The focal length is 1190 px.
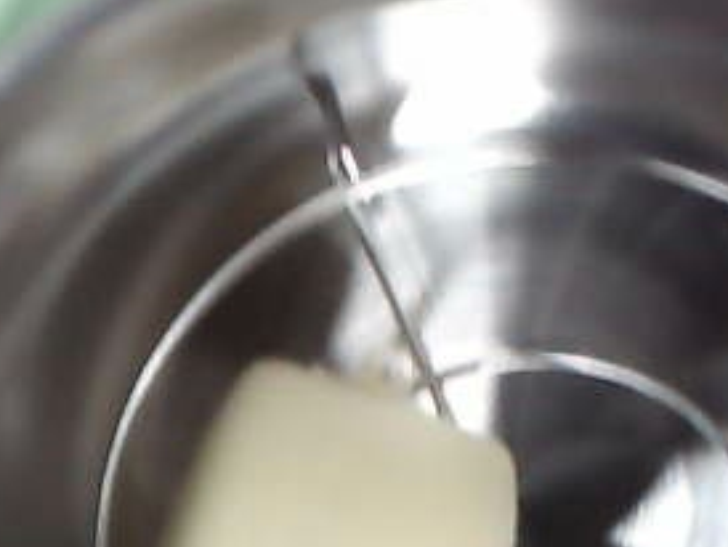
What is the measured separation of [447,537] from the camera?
4.52 inches

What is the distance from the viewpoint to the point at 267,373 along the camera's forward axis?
12.3 cm

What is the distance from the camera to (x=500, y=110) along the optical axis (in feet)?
0.451

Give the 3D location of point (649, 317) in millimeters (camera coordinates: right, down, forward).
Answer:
(36, 6, 154)

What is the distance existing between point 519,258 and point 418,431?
3.8cm

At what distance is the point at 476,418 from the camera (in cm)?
15.9

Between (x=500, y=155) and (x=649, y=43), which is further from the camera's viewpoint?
(x=500, y=155)

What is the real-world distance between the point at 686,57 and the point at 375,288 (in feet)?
0.158

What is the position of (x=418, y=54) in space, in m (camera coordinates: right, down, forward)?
(0.005, -0.022, 0.123)

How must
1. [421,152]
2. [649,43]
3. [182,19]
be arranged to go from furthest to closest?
[421,152]
[649,43]
[182,19]

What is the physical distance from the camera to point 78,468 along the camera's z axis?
0.467ft

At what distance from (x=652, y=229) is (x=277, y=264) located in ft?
0.151

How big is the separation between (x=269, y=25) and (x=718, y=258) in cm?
7.3

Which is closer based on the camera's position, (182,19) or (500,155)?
(182,19)

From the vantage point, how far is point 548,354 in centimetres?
15.7

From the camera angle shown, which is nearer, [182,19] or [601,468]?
[182,19]

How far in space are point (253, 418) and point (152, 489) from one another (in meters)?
0.042

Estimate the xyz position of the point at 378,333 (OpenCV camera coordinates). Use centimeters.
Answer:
(0.2, 0.8, 15.4)

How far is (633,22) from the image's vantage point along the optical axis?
11.7cm

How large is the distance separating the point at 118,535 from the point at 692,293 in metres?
0.079

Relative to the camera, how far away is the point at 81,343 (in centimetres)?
13.5

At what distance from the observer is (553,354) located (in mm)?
157

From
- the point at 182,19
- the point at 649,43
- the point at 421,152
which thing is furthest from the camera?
the point at 421,152
